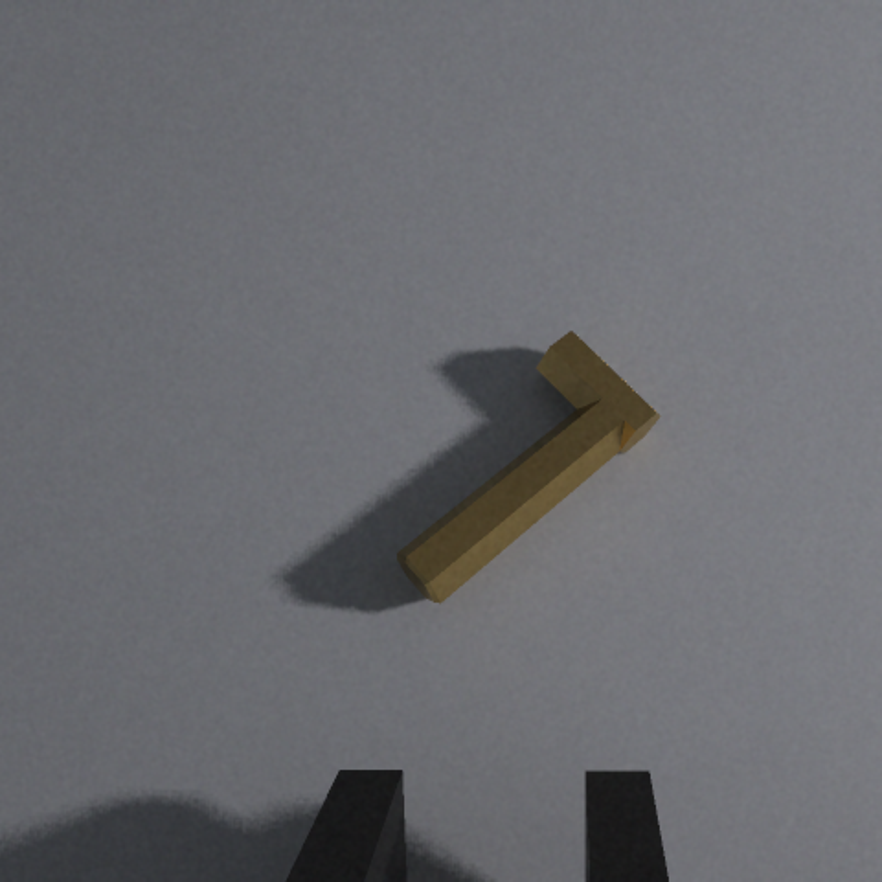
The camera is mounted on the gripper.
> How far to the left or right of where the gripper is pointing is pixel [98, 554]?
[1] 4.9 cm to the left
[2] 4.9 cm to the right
1
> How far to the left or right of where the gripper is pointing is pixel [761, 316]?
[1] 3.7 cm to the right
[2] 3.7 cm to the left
1
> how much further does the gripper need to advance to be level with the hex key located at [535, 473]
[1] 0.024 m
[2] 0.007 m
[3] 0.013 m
1
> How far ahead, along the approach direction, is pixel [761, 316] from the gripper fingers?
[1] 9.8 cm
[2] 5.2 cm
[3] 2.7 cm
2
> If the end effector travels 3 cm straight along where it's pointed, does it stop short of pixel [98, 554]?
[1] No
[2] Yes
1
